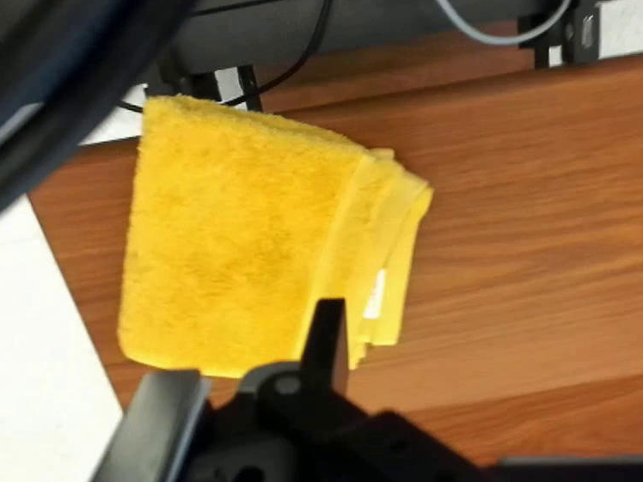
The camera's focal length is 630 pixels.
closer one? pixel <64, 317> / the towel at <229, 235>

The towel at <229, 235> is closer.

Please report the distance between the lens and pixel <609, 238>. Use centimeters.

It's roughly 42.6 centimeters from the lens.

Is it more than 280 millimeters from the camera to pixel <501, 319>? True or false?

True.

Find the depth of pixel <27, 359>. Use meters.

The camera is 1.363 meters from pixel <27, 359>.

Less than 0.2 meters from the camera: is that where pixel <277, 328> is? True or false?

False.

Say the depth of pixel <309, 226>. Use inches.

Pixel <309, 226> sits about 15.4 inches away.

